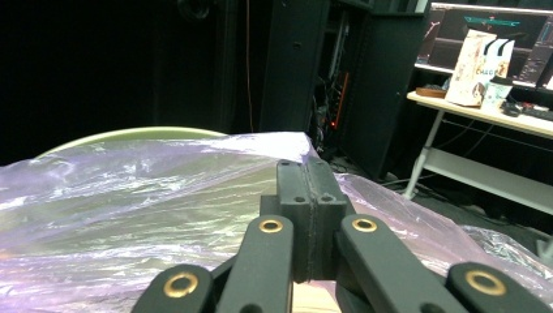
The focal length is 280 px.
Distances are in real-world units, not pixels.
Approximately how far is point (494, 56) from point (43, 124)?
6.244 ft

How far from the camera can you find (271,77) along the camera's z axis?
163.1cm

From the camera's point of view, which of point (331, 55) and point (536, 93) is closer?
point (536, 93)

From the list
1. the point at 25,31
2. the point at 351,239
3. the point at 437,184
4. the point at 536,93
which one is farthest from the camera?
the point at 437,184

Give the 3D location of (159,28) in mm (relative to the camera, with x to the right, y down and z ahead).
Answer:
(-534, -592, 1299)

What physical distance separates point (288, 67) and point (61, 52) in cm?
102.6

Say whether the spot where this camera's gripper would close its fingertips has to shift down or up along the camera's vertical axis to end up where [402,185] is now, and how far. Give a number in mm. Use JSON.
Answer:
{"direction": "down", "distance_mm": 197}

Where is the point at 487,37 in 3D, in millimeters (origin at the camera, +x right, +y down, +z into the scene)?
(898, -508, 1196)

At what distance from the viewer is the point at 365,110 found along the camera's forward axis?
1854 mm

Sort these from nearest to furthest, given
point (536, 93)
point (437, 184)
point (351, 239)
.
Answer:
point (351, 239) < point (536, 93) < point (437, 184)

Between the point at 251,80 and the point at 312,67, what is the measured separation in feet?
1.150

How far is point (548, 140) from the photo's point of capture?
4.954ft

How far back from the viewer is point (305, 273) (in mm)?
80

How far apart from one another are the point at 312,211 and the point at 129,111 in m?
1.484

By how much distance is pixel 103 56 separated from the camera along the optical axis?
3.930ft

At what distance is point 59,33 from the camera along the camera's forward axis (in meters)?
1.072

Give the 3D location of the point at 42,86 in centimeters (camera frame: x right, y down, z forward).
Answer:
(-90.5, -27.1, 109.1)

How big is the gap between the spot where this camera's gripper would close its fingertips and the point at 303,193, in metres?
0.029

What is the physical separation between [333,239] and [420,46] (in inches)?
64.34

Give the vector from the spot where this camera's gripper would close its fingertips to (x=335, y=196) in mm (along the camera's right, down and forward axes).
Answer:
(9, 5, -30)

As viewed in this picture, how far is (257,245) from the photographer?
63 millimetres

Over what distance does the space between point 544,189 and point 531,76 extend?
24.07 inches

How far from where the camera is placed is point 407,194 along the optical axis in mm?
1836

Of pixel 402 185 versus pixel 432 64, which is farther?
pixel 402 185

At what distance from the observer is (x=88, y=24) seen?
112.0 centimetres

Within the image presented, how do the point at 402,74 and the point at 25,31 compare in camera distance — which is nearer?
the point at 25,31

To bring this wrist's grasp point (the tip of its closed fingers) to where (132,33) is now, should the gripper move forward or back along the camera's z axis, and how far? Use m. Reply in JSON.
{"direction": "forward", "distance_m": 1.122}
